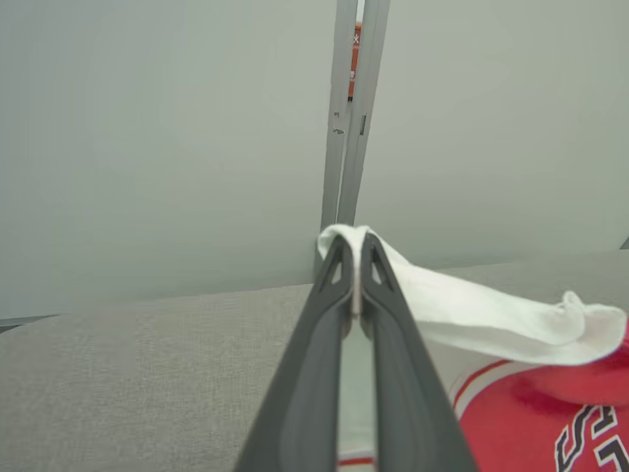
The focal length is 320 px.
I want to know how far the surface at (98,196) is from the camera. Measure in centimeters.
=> approx. 57.6 cm
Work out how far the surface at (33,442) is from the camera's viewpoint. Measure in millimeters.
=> approx. 260 mm
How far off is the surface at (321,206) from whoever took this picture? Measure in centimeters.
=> approx. 65.8 cm
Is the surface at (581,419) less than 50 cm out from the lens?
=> yes
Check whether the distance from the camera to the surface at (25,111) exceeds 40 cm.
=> yes
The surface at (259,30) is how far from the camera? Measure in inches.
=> approx. 18.1 in
